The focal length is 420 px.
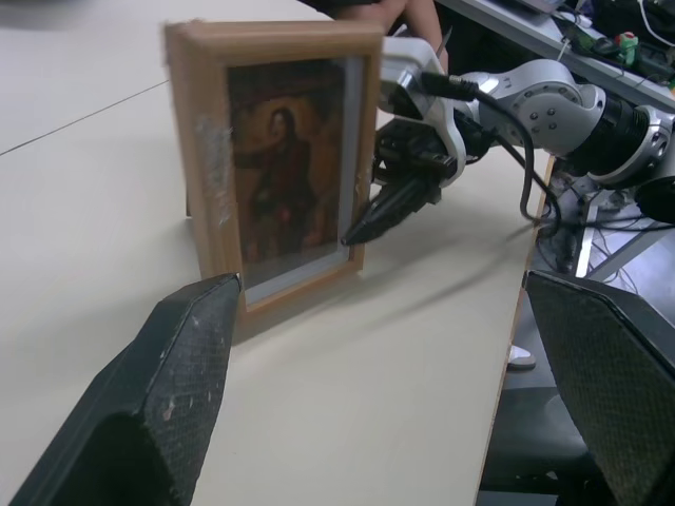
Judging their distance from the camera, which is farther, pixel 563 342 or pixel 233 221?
pixel 233 221

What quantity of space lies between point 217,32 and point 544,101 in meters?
0.241

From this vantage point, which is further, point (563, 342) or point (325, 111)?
point (325, 111)

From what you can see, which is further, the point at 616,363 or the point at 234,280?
the point at 234,280

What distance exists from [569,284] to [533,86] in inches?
10.49

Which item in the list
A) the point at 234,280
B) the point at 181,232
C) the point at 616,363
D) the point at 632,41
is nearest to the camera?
the point at 616,363

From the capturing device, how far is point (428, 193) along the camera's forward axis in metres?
0.285

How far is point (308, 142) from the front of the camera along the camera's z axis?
224 millimetres

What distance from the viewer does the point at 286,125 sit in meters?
0.210

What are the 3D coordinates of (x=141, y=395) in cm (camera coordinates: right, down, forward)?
(-2.7, 1.9, 5.6)

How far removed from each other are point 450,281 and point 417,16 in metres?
0.811

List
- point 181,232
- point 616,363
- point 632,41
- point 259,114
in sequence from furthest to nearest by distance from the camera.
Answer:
point 632,41 > point 181,232 > point 259,114 > point 616,363

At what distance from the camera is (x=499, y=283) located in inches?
13.36

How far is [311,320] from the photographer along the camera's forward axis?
276mm

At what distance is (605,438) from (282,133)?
184 millimetres

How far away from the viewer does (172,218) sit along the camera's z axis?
296 millimetres

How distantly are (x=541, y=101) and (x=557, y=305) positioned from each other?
0.878 feet

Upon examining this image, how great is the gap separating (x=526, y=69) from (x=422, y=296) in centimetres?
18.8

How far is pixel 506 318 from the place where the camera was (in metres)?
0.319

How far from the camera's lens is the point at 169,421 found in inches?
2.41

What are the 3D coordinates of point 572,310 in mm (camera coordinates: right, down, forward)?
(46, 11, 81)

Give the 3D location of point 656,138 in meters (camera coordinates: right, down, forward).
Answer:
(0.247, -0.090, 0.317)

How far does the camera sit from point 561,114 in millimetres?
306
